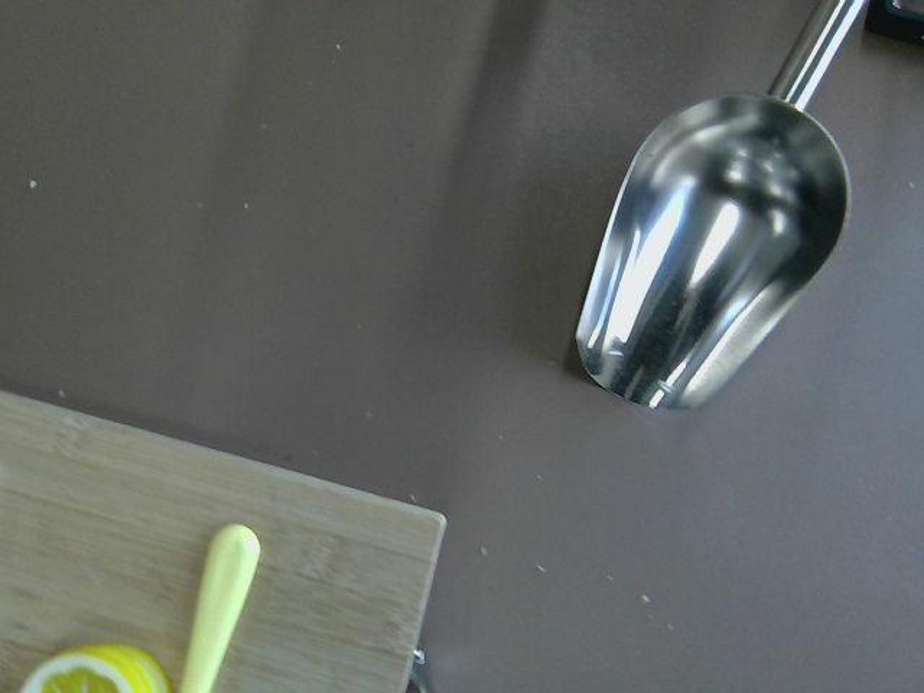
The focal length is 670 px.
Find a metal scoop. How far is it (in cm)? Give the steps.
Pixel: (729, 212)
Edge pixels: (651, 134), (823, 261)
Apparent size = √((823 − 651)² + (261 − 134)²) = 214 px
Physical size ≈ 9.6 cm
Depth = focal length × physical size ÷ apparent size = 670 × 9.6 ÷ 214 = 30.1 cm
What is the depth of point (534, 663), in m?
0.325
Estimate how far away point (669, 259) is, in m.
0.313
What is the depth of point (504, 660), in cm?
32.5
